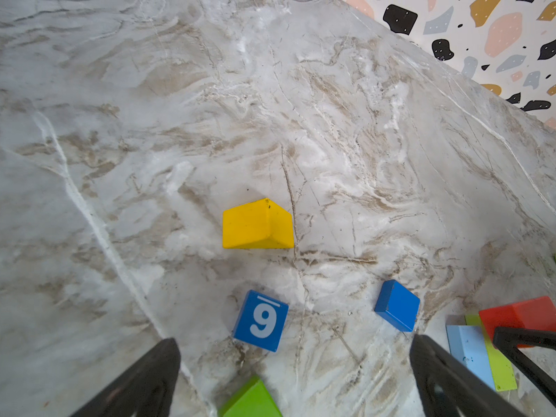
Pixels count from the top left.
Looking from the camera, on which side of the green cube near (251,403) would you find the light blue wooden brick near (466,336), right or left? Right
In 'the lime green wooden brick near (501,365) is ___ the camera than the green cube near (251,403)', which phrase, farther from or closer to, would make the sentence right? Farther from
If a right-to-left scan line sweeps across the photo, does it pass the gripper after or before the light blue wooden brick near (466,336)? After
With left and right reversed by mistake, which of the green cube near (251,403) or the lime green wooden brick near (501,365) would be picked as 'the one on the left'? The lime green wooden brick
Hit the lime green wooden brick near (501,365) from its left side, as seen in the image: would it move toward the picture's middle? No
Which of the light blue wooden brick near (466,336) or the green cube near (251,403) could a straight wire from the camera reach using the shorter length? The green cube
